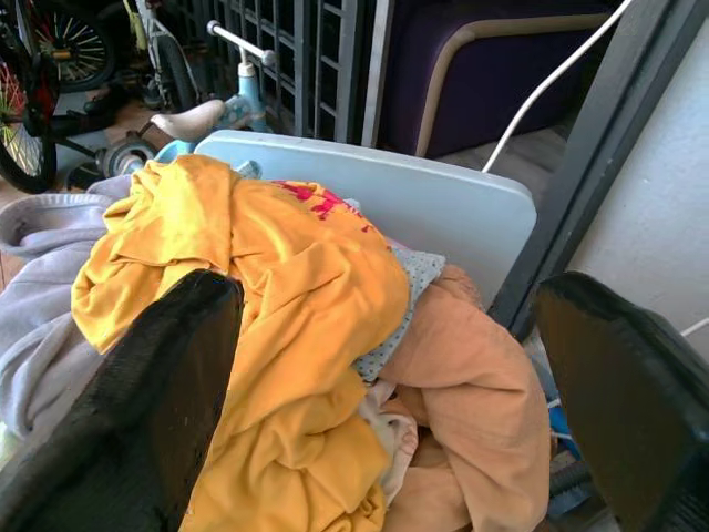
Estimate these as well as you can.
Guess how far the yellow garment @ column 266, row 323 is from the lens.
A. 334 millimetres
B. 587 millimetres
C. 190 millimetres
C
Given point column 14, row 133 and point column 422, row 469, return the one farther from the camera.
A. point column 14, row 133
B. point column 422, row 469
A
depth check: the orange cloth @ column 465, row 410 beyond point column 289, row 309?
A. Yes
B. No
A
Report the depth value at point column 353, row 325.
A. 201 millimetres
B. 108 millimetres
A
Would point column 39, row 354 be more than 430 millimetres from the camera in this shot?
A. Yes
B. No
B
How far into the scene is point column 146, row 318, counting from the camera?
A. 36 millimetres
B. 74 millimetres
B
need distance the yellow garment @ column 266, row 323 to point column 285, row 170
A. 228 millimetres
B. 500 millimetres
A
